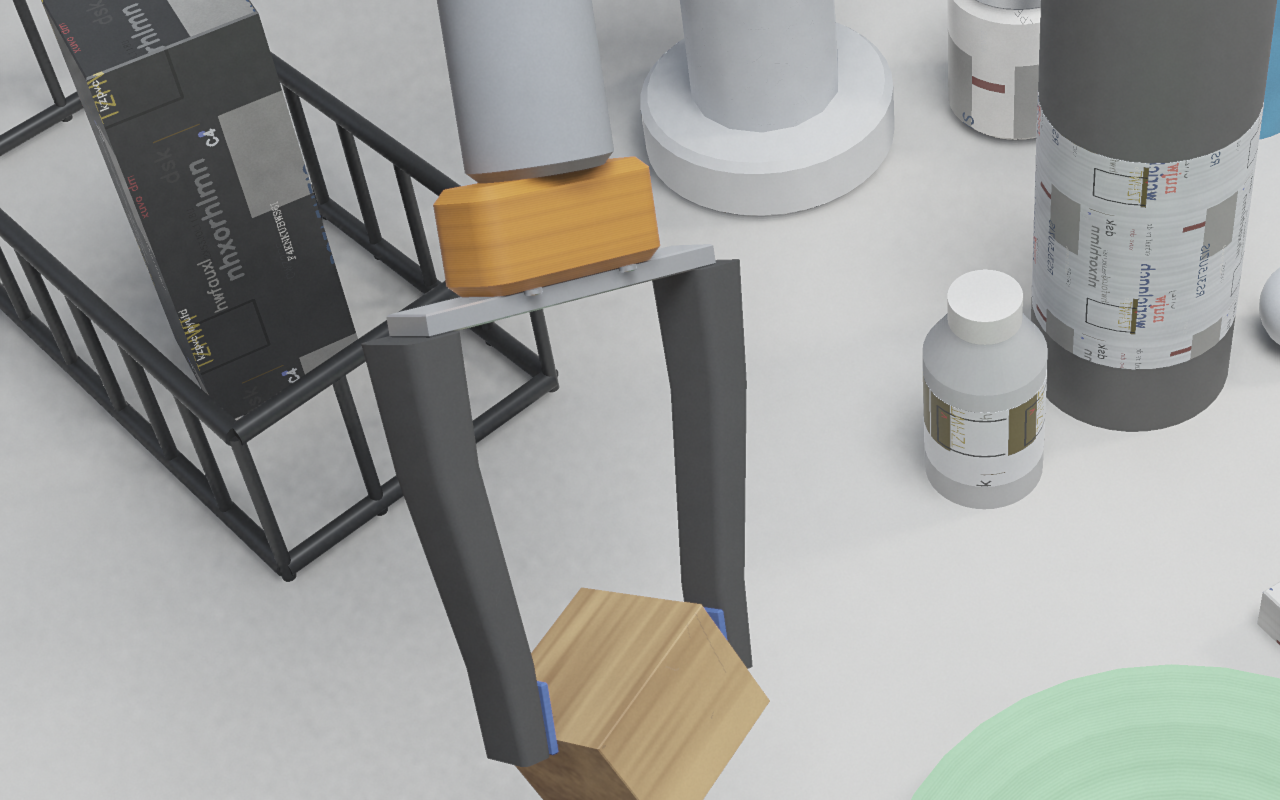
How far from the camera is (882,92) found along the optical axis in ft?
3.39

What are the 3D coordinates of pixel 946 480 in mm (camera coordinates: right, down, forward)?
(131, 34, 888)

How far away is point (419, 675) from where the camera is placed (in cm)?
86.5

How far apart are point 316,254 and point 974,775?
37.8 cm

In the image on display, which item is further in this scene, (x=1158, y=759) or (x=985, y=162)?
(x=985, y=162)

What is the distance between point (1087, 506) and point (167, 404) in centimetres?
43.3

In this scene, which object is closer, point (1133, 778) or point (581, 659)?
point (581, 659)

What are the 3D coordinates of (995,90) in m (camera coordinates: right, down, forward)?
(0.176, -0.153, 1.025)

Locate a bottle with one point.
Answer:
[984,394]

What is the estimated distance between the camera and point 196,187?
2.906 ft

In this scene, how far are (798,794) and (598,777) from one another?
0.27 meters

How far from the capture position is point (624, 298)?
100.6cm

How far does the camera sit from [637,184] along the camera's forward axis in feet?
1.84

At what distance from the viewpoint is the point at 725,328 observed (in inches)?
23.15

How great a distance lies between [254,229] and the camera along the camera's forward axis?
914 mm

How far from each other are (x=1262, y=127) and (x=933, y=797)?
42.7cm

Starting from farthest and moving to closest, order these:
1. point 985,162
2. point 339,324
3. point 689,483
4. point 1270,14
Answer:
point 985,162 → point 339,324 → point 1270,14 → point 689,483

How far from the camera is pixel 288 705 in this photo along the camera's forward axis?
2.830ft
